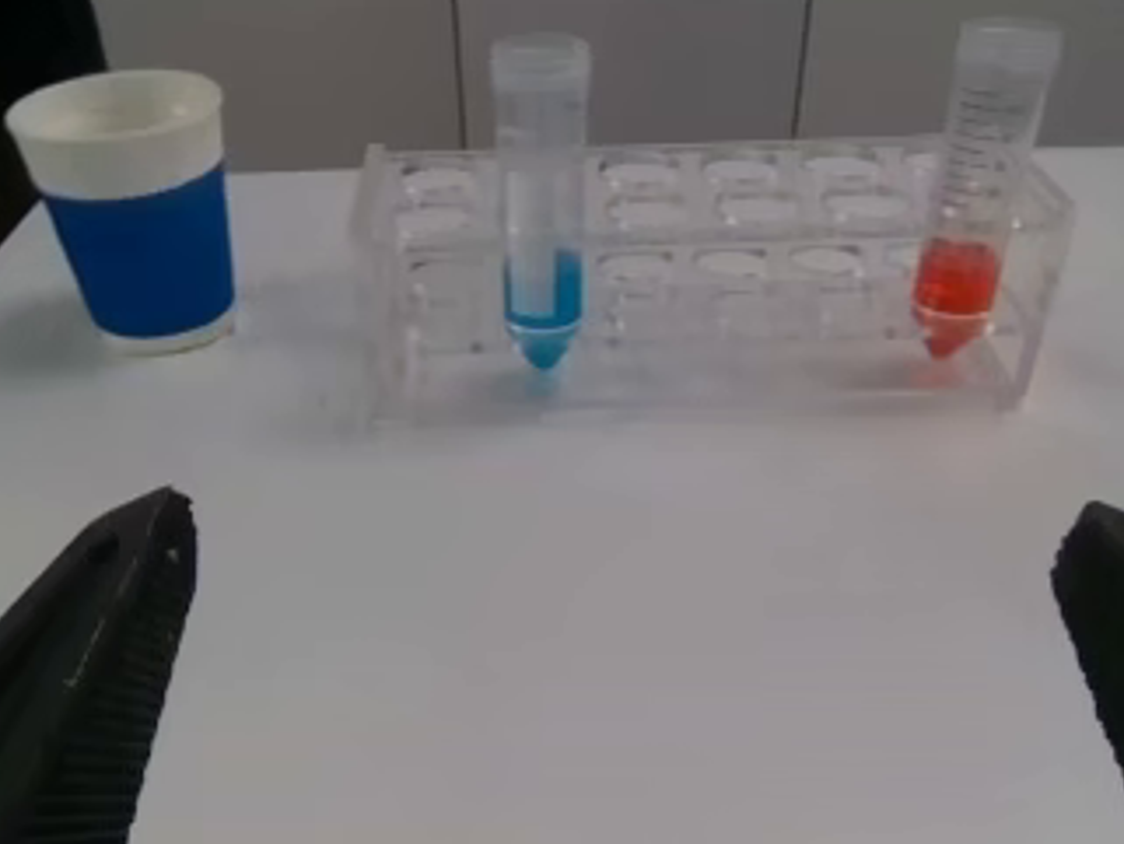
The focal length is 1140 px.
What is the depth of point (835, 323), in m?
0.404
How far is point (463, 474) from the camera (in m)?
0.391
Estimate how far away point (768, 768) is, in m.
0.289
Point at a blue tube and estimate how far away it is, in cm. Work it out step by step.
Position in the image: (540, 211)
Opposite edges: (540, 36), (540, 369)
Apparent size = 369 - 36 = 333 px
Actual size ≈ 10.8 cm
Depth = focal length × actual size / apparent size = 1140 × 10.8 / 333 = 37.0 cm
